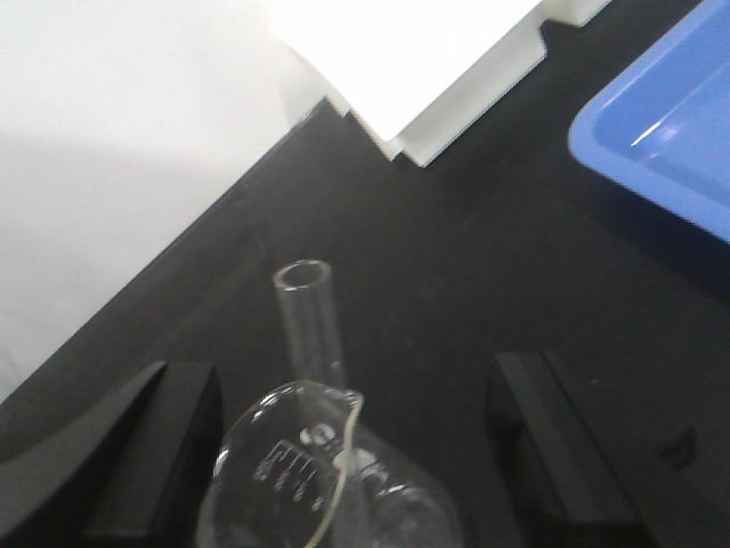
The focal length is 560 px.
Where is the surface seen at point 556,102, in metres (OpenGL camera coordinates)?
(0.146, 0.112, -0.420)

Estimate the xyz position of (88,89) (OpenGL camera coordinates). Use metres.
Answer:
(-0.280, 0.170, -0.583)

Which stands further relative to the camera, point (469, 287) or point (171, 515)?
point (469, 287)

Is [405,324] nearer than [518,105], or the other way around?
[405,324]

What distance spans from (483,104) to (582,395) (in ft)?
1.211

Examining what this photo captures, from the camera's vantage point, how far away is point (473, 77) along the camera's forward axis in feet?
1.333

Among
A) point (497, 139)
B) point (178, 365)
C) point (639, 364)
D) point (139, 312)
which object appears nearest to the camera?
point (178, 365)

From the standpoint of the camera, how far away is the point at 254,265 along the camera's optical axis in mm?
560

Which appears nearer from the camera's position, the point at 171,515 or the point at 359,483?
the point at 171,515

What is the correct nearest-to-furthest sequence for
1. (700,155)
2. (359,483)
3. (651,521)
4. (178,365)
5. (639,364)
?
(651,521) < (178,365) < (359,483) < (639,364) < (700,155)

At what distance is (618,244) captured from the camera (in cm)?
31.0

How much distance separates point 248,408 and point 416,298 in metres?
0.157

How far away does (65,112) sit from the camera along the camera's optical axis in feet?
1.920

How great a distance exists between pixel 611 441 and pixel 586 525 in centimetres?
1.7

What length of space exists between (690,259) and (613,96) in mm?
107

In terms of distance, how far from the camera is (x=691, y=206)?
262mm

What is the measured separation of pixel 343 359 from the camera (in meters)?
0.391

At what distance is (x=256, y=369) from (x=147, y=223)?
301 mm

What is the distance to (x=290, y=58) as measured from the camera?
2.077ft

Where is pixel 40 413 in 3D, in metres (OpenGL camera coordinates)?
(-0.371, -0.186, -0.657)

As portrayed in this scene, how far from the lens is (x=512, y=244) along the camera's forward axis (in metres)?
0.359

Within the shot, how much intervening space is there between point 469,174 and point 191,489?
1.234 feet

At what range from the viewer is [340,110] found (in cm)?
60.9
